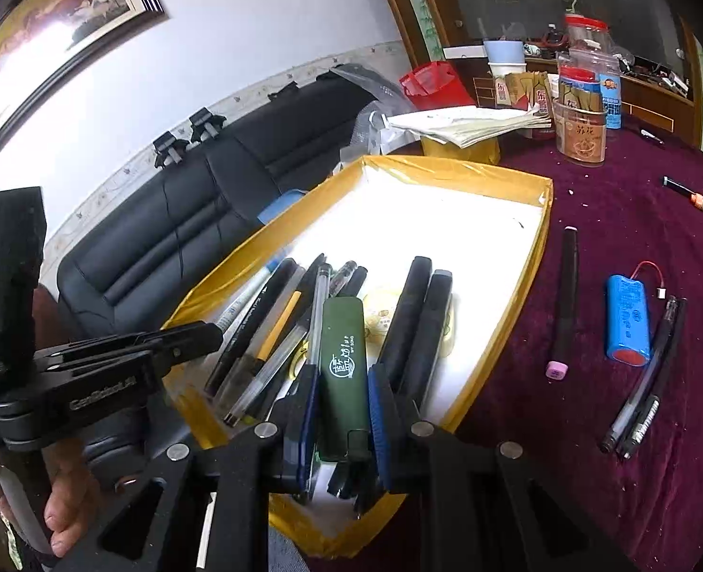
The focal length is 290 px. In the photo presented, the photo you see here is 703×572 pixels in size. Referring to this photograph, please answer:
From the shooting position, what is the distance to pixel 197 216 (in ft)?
3.12

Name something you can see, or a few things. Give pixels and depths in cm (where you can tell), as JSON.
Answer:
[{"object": "maroon tablecloth", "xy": [583, 452]}, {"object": "blue battery pack", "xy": [628, 324]}, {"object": "dark green flat case", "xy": [343, 357], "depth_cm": 12.4}, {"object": "box", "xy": [542, 224], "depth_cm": 17.8}]

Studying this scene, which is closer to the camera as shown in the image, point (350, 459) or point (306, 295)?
point (350, 459)

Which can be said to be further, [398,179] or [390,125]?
[390,125]

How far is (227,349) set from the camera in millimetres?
204

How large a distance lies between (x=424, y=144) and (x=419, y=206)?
128 mm

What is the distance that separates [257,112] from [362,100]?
48.0cm

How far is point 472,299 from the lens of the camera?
0.636ft

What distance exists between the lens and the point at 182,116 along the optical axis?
958 millimetres

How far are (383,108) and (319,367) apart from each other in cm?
128.3

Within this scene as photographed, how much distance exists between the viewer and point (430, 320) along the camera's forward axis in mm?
158

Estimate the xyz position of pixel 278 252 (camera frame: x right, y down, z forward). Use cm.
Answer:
(-7.5, -3.4, 29.3)

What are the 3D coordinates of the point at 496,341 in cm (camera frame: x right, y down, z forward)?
(7.0, 2.6, 12.8)

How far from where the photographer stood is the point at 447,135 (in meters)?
0.29

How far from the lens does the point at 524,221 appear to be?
9.27 inches

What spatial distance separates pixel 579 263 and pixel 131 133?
4.738ft

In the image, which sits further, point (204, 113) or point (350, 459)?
point (204, 113)

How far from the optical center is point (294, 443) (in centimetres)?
7.2
